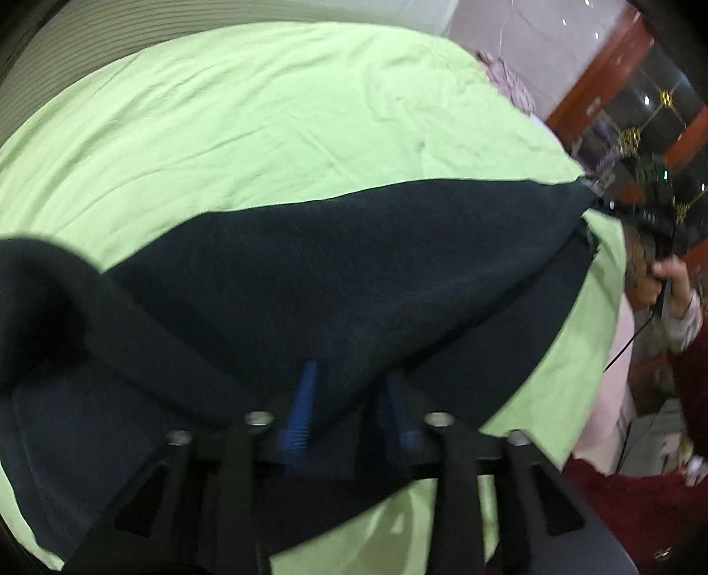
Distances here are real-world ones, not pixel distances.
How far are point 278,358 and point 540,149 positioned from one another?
0.547m

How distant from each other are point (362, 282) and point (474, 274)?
0.077m

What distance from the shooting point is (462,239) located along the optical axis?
18.7 cm

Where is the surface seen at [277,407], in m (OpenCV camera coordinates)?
(-0.025, 0.038, 0.083)

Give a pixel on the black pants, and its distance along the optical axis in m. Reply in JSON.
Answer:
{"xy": [354, 283], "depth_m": 0.158}

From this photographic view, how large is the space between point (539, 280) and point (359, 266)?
165 millimetres

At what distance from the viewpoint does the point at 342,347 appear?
5.26 inches

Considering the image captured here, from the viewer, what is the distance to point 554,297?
198mm

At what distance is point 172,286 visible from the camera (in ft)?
0.448

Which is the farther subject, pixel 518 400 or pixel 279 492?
pixel 518 400

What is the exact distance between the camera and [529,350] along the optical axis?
0.169m

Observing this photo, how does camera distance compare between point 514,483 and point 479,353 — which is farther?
point 479,353

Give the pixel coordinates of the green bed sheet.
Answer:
(275,124)

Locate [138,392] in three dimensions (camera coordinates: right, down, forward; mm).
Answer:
(-116, 54, 108)

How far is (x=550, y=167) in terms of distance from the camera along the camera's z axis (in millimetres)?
345

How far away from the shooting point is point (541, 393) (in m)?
0.177

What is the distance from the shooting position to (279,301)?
0.148 metres

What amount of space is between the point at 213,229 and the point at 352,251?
91mm

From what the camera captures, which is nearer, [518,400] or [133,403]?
[133,403]
